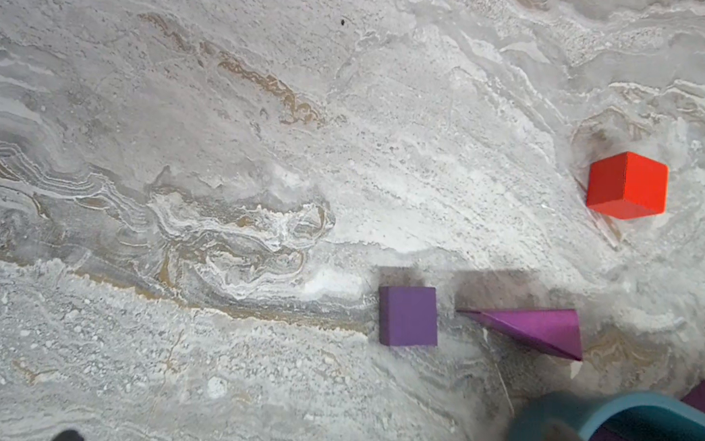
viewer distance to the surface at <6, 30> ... 228 mm
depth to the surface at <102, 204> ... 232 mm
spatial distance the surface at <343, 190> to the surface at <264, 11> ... 114 mm
